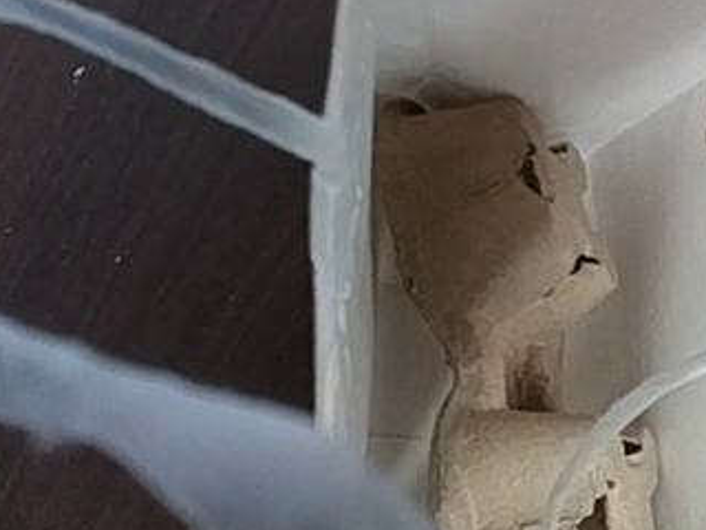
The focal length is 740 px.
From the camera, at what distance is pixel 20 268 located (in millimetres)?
495

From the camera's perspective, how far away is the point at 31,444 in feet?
1.576

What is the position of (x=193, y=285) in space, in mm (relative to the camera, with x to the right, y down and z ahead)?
(-96, 13, 439)

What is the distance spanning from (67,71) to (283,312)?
0.247 meters

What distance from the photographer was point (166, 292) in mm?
446

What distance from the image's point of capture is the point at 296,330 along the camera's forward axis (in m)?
0.412

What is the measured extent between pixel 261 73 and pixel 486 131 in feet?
0.791

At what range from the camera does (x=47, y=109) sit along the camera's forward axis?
0.499 m

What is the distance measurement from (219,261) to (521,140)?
251mm

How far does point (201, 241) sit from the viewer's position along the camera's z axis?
439mm

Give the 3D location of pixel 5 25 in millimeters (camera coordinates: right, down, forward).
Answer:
(-278, -191, 529)

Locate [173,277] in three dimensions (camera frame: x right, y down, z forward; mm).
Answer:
(-110, 8, 446)

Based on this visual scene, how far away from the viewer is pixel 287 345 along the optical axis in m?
0.413

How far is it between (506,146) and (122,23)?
354mm

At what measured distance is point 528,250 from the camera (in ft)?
0.716

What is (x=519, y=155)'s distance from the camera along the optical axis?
0.222 metres
